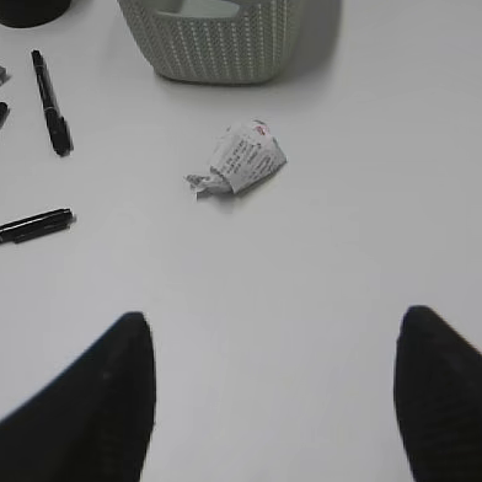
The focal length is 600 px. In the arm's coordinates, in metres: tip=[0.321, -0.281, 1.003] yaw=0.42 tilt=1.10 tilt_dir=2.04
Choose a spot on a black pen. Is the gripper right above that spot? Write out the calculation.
Black pen: at (57, 127)
Where the gripper would land: below the picture
Gap right in the picture: about -0.187 m
Gap up in the picture: about 0.311 m
Picture right, in the arm's axes = (cos(yaw), sin(yaw)) = (cos(0.42), sin(0.42)) = (0.913, 0.408)
Picture up, in the arm's axes = (-sin(yaw), cos(yaw)) = (-0.408, 0.913)
Move = gap right * picture right + gap up * picture up = -0.187 * (0.913, 0.408) + 0.311 * (-0.408, 0.913) = (-0.298, 0.208) m
New position = tip + move = (0.321, -0.281) + (-0.298, 0.208) = (0.023, -0.073) m
Distance to move = sqrt((-0.298)^2 + 0.208^2) = 0.363 m
Lined up (within 0.02 m)? 0.363 >= 0.02, so no
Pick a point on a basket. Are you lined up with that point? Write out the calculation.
Basket: at (210, 20)
Where the gripper would land: below the picture
Gap right in the picture: about -0.056 m
Gap up in the picture: about 0.350 m
Picture right, in the arm's axes = (cos(yaw), sin(yaw)) = (cos(0.42), sin(0.42)) = (0.913, 0.408)
Picture up, in the arm's axes = (-sin(yaw), cos(yaw)) = (-0.408, 0.913)
Move = gap right * picture right + gap up * picture up = -0.056 * (0.913, 0.408) + 0.350 * (-0.408, 0.913) = (-0.194, 0.297) m
New position = tip + move = (0.321, -0.281) + (-0.194, 0.297) = (0.127, 0.016) m
Distance to move = sqrt((-0.194)^2 + 0.297^2) = 0.355 m
Lined up (within 0.02 m)? 0.355 >= 0.02, so no
